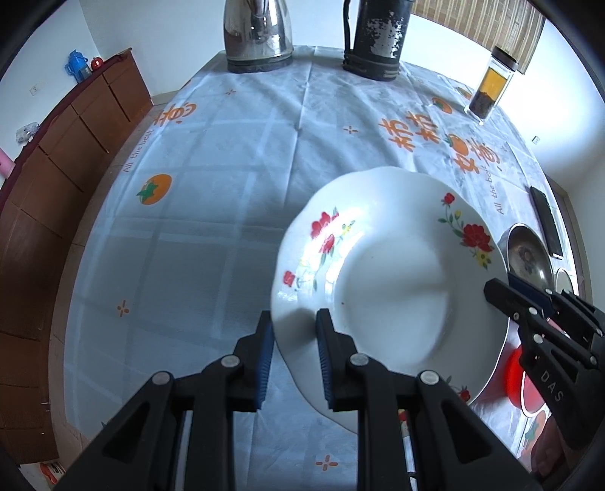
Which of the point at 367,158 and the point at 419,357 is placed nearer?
the point at 419,357

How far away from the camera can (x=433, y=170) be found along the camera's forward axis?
0.912 ft

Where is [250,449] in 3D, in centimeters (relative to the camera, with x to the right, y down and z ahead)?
(-4.4, 18.6, 16.4)

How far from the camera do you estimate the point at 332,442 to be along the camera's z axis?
16.7 centimetres

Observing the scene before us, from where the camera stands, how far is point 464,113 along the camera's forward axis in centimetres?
35.6

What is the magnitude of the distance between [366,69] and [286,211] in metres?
0.410

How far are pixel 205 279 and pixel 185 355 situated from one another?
0.082 meters

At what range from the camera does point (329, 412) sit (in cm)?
9.9

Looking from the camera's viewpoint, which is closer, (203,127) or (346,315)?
(346,315)

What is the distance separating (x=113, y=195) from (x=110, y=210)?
0.096 feet

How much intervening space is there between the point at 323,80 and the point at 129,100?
214.2cm

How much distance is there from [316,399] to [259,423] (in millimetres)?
120

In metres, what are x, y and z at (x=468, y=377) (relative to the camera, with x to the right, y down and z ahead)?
(0.118, 0.082, 0.109)

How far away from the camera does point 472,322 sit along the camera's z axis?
13.0 centimetres

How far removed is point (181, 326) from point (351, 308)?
168mm

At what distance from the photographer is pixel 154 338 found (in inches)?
7.88

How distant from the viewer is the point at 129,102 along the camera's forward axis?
1323mm

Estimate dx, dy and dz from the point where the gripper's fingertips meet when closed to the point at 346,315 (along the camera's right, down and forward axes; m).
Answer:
(0.033, 0.002, 0.012)

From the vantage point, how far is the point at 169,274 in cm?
22.5

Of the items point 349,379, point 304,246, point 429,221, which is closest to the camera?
point 349,379

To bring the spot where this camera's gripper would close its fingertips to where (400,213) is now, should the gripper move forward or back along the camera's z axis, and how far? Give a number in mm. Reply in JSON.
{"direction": "forward", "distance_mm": 23}

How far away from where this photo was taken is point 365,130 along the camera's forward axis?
0.301 m

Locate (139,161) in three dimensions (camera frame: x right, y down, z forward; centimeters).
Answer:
(-25.5, -15.8, 29.0)

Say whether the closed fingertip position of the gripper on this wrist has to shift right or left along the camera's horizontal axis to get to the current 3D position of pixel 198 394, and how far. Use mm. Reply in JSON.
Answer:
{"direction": "left", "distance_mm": 30}

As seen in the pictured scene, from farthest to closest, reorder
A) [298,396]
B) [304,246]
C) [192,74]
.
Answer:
[192,74] → [298,396] → [304,246]

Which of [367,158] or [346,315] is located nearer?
[346,315]

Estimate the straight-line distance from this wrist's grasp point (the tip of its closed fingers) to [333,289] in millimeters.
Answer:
32
